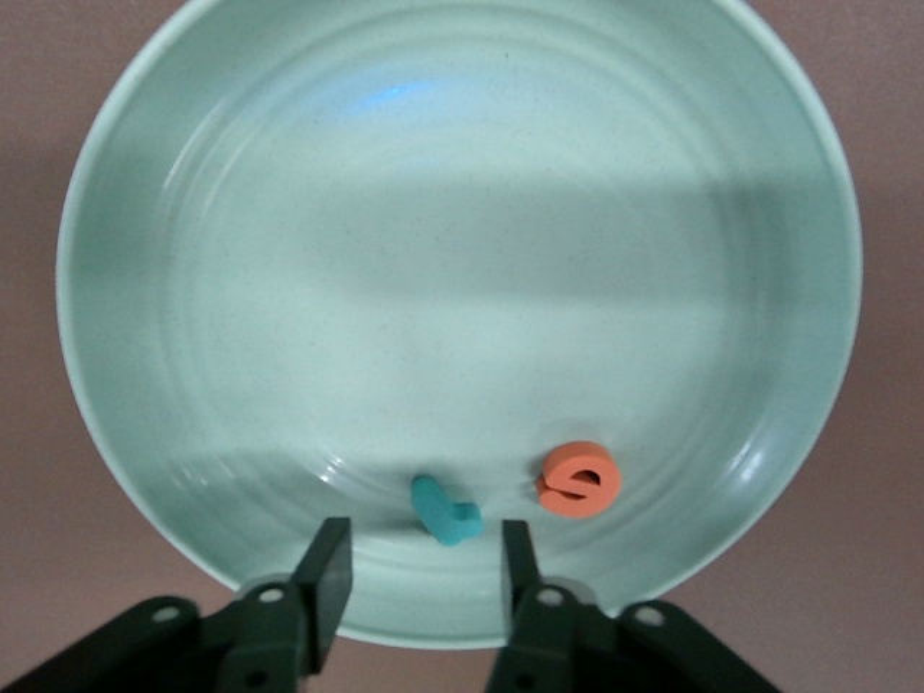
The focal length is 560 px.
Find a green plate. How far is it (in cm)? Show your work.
Position in the image: (432, 217)
Endpoints: (59, 324), (856, 324)
Size in the image = 856 - 59 = 797 px
True size ≈ 19.5 cm
Distance = focal length · true size / size in the image = 560 · 19.5 / 797 = 13.7 cm
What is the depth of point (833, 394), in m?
0.149
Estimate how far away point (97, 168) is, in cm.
11.8
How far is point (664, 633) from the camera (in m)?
0.102
